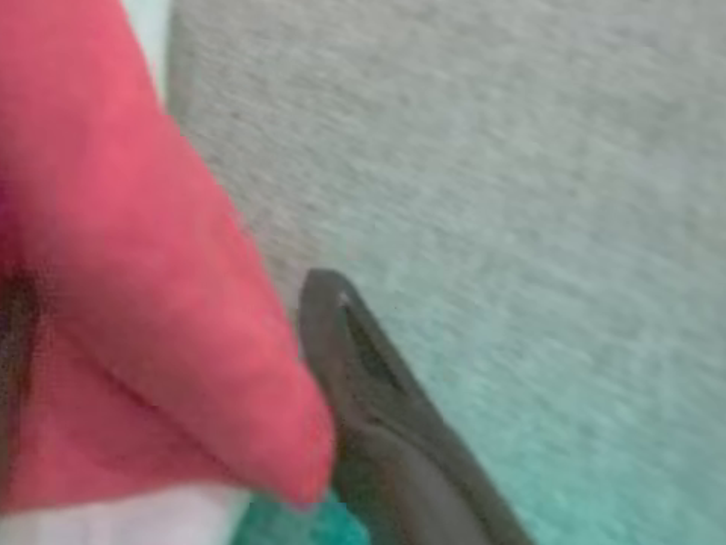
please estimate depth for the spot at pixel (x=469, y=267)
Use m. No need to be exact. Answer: 0.11 metres
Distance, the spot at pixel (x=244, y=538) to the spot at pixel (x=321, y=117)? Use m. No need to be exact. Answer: 0.06 metres
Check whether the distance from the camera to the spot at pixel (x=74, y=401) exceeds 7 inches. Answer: nope
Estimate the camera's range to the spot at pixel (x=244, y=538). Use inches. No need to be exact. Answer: 4 inches
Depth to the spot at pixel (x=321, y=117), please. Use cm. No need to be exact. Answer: 11 centimetres
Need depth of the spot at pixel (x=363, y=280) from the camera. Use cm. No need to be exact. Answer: 11 centimetres
